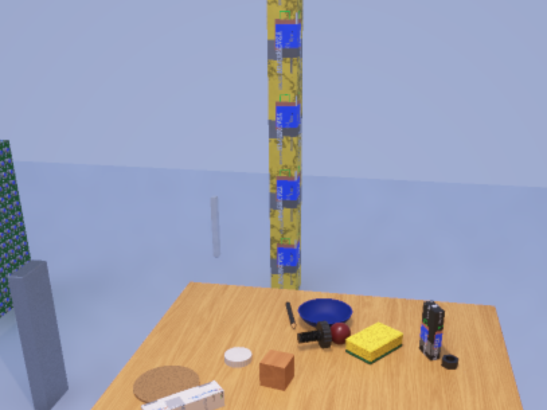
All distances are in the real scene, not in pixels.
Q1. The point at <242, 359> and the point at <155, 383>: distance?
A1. 147mm

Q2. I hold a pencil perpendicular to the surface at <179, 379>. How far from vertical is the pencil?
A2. 0 degrees

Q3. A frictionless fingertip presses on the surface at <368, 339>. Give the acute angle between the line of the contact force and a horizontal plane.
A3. 90 degrees

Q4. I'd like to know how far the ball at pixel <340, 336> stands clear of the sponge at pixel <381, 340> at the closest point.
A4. 8mm

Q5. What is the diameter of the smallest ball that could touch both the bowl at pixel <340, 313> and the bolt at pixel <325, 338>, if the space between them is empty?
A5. 9mm

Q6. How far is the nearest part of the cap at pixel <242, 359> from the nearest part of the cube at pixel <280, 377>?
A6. 42mm

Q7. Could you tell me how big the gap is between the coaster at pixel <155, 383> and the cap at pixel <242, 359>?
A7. 55mm

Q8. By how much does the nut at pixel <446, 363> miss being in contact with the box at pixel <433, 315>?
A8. 7mm

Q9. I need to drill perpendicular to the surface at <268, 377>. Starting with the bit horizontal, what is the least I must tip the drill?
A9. 0 degrees

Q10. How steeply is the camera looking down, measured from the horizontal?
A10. 18 degrees

